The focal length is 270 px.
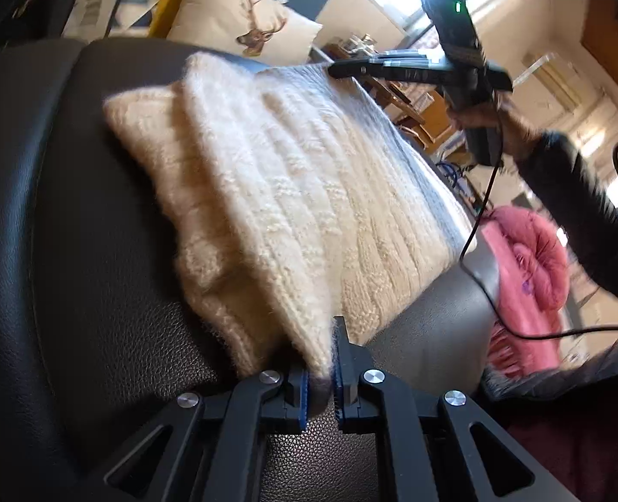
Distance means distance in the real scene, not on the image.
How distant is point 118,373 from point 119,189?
0.094 metres

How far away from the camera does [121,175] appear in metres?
0.118

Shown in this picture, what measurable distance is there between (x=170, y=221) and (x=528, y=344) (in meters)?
1.400

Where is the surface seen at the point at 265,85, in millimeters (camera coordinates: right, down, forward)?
(-36, -136, 184)

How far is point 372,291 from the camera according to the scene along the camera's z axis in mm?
146

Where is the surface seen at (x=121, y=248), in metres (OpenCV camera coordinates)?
(-0.089, -0.002, 0.102)

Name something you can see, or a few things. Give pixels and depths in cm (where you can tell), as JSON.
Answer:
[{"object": "cream knitted sweater", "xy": [279, 211], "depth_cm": 11.9}, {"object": "dangling cable", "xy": [491, 184]}]

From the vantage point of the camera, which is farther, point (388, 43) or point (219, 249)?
point (388, 43)

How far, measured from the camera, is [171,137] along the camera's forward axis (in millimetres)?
118

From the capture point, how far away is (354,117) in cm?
20.8

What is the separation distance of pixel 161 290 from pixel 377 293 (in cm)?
11.5

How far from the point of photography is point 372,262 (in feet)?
0.505

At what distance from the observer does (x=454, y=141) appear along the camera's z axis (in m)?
1.548

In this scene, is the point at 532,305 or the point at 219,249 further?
the point at 532,305

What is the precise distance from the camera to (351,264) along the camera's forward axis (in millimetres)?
144

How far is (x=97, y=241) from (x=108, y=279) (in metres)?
0.020

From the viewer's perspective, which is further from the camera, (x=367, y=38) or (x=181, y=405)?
(x=367, y=38)

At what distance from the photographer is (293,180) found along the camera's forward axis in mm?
138
